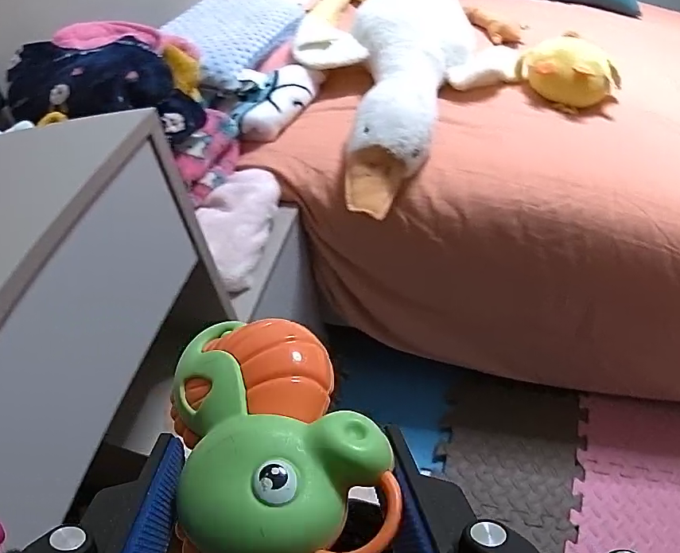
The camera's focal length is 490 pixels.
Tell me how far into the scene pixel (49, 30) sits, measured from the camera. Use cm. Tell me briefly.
75.1 centimeters from the camera.
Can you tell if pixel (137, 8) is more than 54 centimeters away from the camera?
Yes
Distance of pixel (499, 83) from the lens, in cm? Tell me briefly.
About 95.9 centimeters from the camera.
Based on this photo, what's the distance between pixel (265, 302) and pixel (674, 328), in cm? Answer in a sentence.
That's roughly 71.9 centimeters.
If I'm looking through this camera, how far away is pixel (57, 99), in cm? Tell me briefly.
About 59.0 centimeters.
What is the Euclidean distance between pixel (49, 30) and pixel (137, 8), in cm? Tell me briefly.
About 31.3 centimeters, straight-line.
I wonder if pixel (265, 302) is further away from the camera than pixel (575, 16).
No
